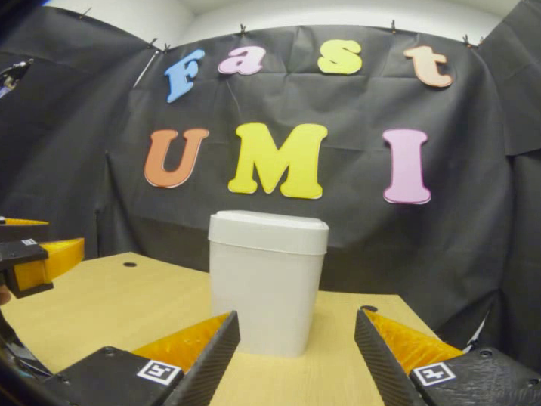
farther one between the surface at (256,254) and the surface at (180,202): The surface at (180,202).
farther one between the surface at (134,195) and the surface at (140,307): The surface at (134,195).
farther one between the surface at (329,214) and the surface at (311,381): The surface at (329,214).
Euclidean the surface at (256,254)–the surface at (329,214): 471 millimeters.
